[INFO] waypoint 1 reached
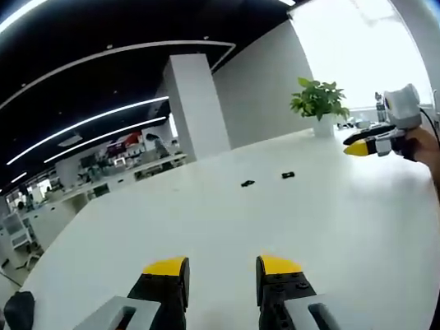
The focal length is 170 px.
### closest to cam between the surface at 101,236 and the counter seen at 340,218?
The counter seen at 340,218.

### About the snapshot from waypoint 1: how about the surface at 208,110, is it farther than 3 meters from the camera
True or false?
True.

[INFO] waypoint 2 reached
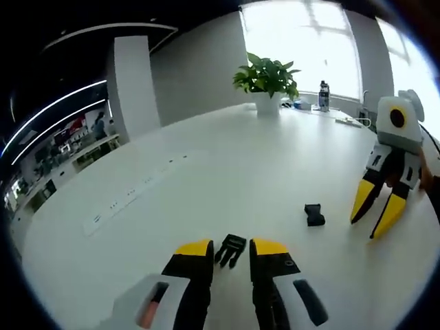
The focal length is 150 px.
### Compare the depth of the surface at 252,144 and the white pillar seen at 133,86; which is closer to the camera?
The surface at 252,144.

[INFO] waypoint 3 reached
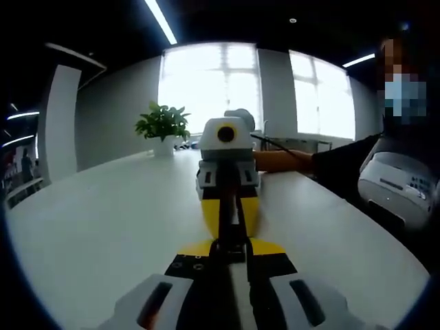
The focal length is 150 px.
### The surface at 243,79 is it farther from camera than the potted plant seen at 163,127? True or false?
True.

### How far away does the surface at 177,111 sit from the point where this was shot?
0.857 meters.

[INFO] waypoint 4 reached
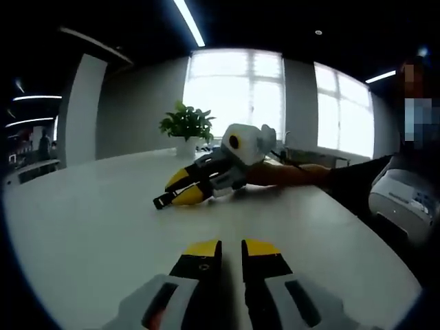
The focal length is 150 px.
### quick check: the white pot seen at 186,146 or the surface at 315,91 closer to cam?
The white pot seen at 186,146.

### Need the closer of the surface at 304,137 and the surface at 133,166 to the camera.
The surface at 133,166.

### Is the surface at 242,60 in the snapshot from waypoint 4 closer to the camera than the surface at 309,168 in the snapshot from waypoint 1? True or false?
False.

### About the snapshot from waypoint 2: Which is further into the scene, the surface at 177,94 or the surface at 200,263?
The surface at 177,94.

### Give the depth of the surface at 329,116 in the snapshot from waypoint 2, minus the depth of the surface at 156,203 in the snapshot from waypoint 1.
0.232 meters.

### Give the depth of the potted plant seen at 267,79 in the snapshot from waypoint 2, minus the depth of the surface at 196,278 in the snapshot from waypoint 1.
0.475 meters.

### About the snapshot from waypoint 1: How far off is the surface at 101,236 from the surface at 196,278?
0.280 meters.

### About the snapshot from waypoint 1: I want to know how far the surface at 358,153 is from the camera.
0.243 meters.

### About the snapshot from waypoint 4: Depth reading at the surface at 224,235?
0.150 meters.

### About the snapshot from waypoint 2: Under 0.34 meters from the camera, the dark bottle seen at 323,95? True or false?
False.

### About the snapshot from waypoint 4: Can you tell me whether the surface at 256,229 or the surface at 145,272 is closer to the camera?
The surface at 145,272.

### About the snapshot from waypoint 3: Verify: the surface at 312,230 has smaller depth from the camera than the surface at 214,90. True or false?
True.

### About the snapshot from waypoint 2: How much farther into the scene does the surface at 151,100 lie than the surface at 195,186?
2.640 meters.

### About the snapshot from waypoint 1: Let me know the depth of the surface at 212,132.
3.897 meters.

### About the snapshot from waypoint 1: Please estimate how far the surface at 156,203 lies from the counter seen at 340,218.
0.414 meters.

